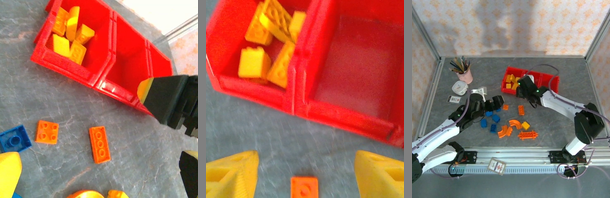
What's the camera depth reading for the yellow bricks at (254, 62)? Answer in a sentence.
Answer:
From the viewpoint of this photo, the yellow bricks at (254, 62) is 21.4 centimeters away.
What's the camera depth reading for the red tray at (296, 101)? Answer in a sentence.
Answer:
From the viewpoint of this photo, the red tray at (296, 101) is 17.8 centimeters away.
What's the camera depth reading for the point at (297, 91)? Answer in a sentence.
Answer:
From the viewpoint of this photo, the point at (297, 91) is 16.9 centimeters away.
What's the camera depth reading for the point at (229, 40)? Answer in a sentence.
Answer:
From the viewpoint of this photo, the point at (229, 40) is 21.0 centimeters away.
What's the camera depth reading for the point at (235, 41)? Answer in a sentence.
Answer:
From the viewpoint of this photo, the point at (235, 41) is 22.0 centimeters away.
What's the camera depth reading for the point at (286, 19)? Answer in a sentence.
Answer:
From the viewpoint of this photo, the point at (286, 19) is 23.2 centimeters away.
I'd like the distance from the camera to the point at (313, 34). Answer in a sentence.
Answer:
From the lens, the point at (313, 34) is about 15.9 centimeters away.
